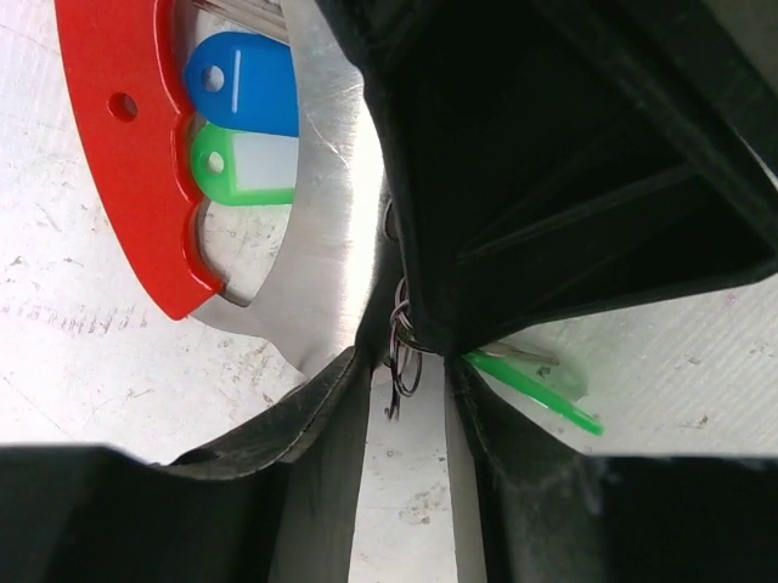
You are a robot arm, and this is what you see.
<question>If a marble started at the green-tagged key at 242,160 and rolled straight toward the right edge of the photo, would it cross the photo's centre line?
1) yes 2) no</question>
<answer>1) yes</answer>
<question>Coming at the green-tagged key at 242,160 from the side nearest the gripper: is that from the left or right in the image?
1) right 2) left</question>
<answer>1) right</answer>
